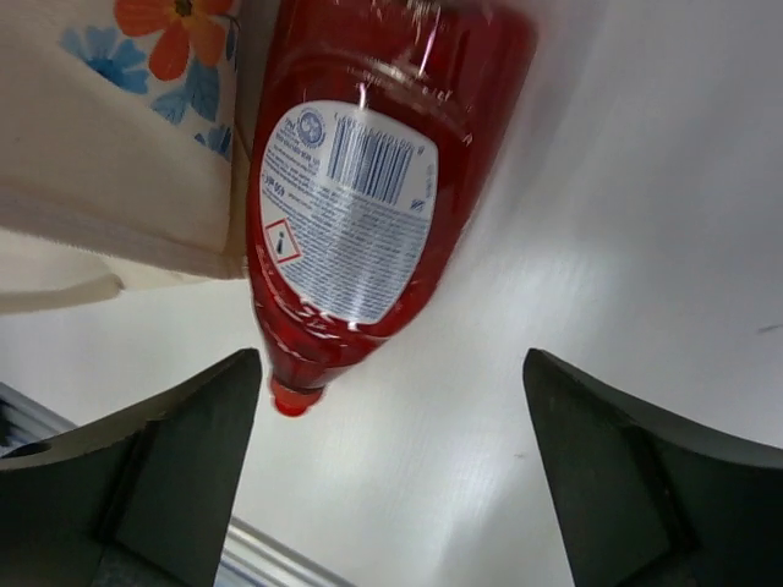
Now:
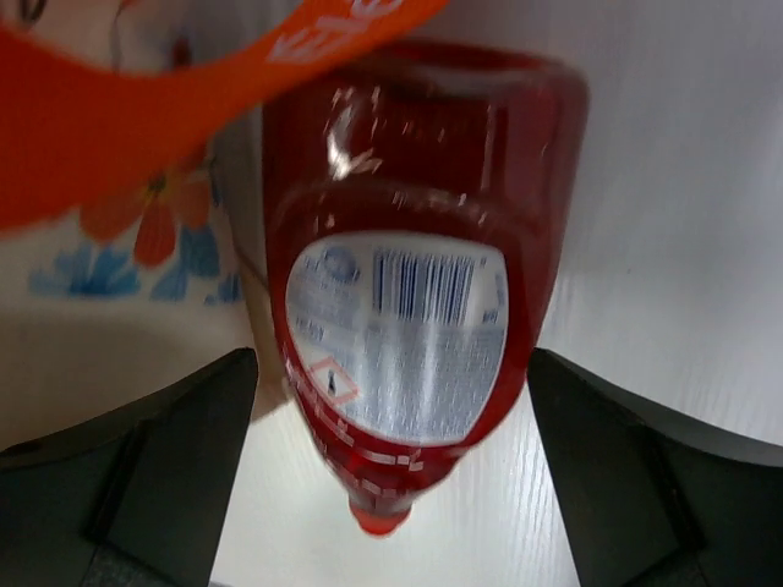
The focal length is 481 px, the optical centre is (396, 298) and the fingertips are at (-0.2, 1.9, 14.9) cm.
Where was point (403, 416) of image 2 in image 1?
[329, 286]
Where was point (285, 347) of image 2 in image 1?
[252, 203]
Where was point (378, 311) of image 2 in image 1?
[330, 178]
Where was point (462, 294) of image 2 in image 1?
[398, 176]
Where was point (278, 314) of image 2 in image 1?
[253, 171]
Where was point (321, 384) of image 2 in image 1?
[271, 243]
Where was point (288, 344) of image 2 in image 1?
[255, 199]
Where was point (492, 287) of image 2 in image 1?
[423, 177]
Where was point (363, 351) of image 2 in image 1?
[311, 215]
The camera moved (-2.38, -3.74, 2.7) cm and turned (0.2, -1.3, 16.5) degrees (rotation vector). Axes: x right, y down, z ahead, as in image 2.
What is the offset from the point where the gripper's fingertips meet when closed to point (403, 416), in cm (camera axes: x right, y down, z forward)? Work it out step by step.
Match in image 1: (329, 286)
Lens distortion: small
Without the rotation = (329, 286) rotated by (-0.2, 1.3, -16.5) degrees = (340, 306)
Parallax in y = 306 − 416 = -110 px
Pixels from centre = 306 − 298 = 8 px
Depth = (focal length × move down − pixels from centre × move ahead) / parallax = (481 × (-3.74) − 8 × 2.7) / (-110) = (-1798.94 − 21.6) / (-110) = -1820.54 / (-110) = 16.6 cm
Right of the camera = (x − centre x) × depth / focal length = (403 − 396) × 16.6 / 481 = 0.2 cm
Down from the camera = (y − centre y) × depth / focal length = (416 − 298) × 16.6 / 481 = 4.1 cm
Offset = (right, down, depth) − fingertips = (0.2, 4.1, 16.6) − (-0.2, 1.9, 14.9) = (0.4, 2.2, 1.7) cm
Between the fingers? no
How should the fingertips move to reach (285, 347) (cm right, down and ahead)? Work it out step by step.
Match in image 1: (252, 203)
Lens distortion: small
Without the rotation = (252, 203) rotated by (-0.2, 1.3, -16.5) degrees = (243, 248)
Parallax in y = 248 − 347 = -99 px
Pixels from centre = 248 − 298 = -50 px
Depth = (focal length × move down − pixels from centre × move ahead) / parallax = (481 × (-3.74) − (-50) × 2.7) / (-99) = (-1798.94 − (-135)) / (-99) = -1663.94 / (-99) = 16.8 cm
Right of the camera = (x − centre x) × depth / focal length = (285 − 396) × 16.8 / 481 = -3.9 cm
Down from the camera = (y − centre y) × depth / focal length = (347 − 298) × 16.8 / 481 = 1.7 cm
Offset = (right, down, depth) − fingertips = (-3.9, 1.7, 16.8) − (-0.2, 1.9, 14.9) = (-3.7, -0.2, 1.9) cm
Between the fingers? maybe
